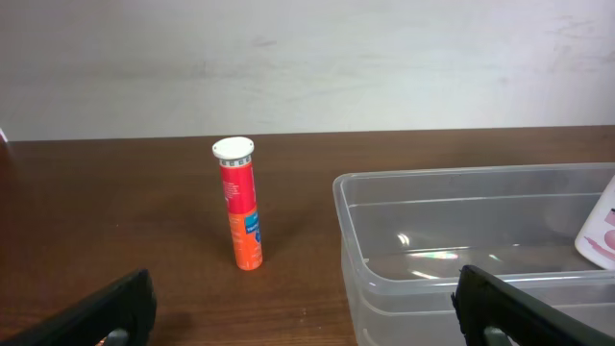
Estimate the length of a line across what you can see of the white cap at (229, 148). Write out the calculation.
Actual span ≈ 3.4 cm
Endpoints: (212, 148), (253, 148)
Span in the image = 253 - 212 = 41 px
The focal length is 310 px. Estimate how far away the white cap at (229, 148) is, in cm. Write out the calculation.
Distance from the camera = focal length × actual span / span in the image = 310 × 3.4 / 41 = 25.7 cm
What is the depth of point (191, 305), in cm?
28.8
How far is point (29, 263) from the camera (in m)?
0.33
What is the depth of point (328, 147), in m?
0.57
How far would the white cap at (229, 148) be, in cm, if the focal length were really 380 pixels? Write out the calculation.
Distance from the camera = focal length × actual span / span in the image = 380 × 3.4 / 41 = 31.5 cm
